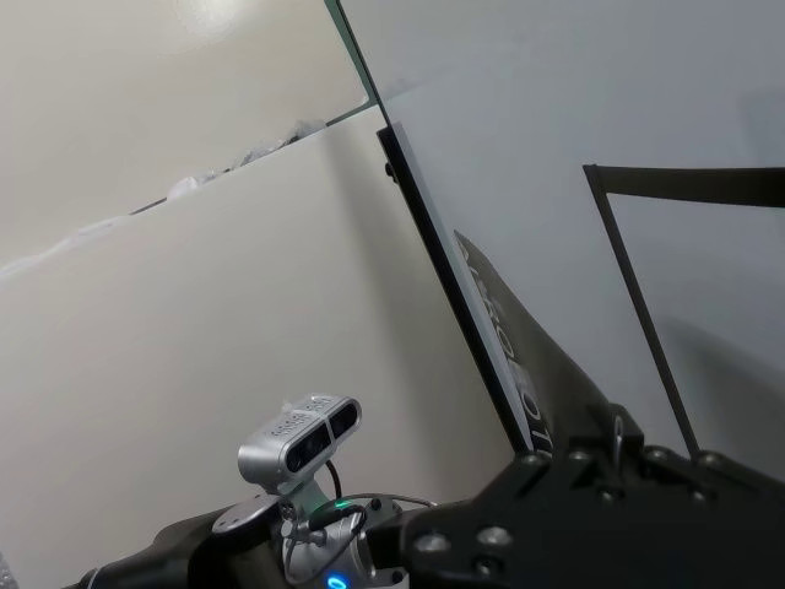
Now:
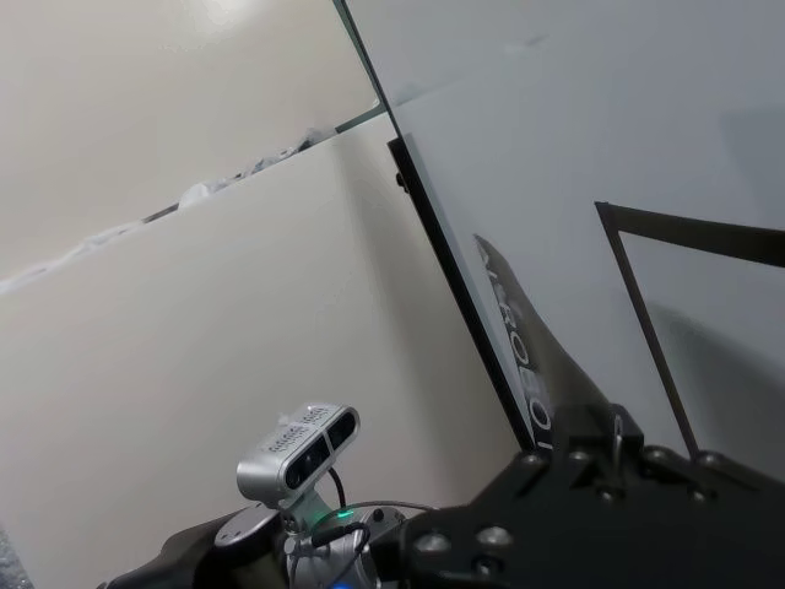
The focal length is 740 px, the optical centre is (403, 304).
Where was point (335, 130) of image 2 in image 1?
[325, 124]
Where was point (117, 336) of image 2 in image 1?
[103, 328]
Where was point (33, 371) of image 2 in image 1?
[18, 363]
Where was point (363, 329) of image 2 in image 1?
[352, 322]
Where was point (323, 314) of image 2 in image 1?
[311, 307]
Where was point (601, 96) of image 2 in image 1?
[589, 51]
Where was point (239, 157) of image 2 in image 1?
[228, 151]
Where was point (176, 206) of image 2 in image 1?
[164, 199]
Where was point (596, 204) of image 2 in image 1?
[584, 167]
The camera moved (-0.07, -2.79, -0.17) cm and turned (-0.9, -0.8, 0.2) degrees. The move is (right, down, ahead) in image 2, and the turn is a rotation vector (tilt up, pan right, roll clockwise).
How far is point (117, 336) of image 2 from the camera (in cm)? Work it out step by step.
In image 1: (103, 328)
Lens distortion: small
Without the rotation = (103, 328) rotated by (0.9, 0.8, -0.2) degrees = (115, 317)
Disparity in y = 317 - 336 = -19 px
Pixels from centre = 317 - 304 = 13 px
Depth = (focal length * move down - pixels from centre * move ahead) / disparity = (740 * (-2.79) - 13 * (-0.17)) / (-19) = (-2064.6 - (-2.21)) / (-19) = -2062.39 / (-19) = 108.5 cm
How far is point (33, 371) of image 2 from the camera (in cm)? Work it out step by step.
In image 1: (18, 363)
Lens distortion: small
Without the rotation = (18, 363) rotated by (0.9, 0.8, -0.2) degrees = (32, 352)
Disparity in y = 352 - 371 = -19 px
Pixels from centre = 352 - 304 = 48 px
Depth = (focal length * move down - pixels from centre * move ahead) / disparity = (740 * (-2.79) - 48 * (-0.17)) / (-19) = (-2064.6 - (-8.16)) / (-19) = -2056.44 / (-19) = 108.2 cm
